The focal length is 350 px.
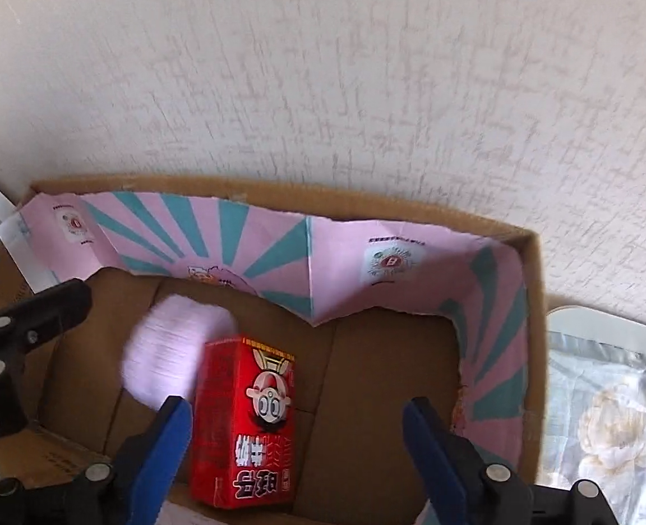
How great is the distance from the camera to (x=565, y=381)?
7.21 inches

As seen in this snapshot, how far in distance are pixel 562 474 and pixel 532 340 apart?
0.140 metres

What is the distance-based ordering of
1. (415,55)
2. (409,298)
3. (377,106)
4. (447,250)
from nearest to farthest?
(415,55), (377,106), (447,250), (409,298)

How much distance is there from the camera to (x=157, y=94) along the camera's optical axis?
12.4 centimetres

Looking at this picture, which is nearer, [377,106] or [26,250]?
[377,106]

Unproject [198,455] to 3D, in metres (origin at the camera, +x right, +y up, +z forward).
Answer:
(-0.062, -0.096, 0.145)

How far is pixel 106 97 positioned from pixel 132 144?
0.033m

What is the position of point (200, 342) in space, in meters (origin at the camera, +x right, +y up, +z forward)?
(-0.065, -0.042, 0.170)

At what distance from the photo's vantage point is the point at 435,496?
0.073 metres

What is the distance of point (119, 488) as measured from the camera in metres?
0.056

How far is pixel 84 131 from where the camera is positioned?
145mm

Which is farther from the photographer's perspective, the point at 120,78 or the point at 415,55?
the point at 120,78

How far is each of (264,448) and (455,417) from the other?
10.4 centimetres

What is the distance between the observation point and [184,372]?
0.163 m

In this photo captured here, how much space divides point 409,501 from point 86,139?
271mm

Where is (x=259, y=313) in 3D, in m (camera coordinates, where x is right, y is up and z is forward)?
(-0.040, -0.032, 0.214)

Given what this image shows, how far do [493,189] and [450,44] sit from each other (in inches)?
2.65

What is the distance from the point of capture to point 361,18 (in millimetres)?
87

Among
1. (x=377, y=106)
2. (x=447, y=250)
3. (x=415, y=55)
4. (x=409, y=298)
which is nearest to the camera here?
(x=415, y=55)

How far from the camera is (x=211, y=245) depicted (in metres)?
0.185

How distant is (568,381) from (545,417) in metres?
0.135

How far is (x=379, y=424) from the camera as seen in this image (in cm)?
17.6
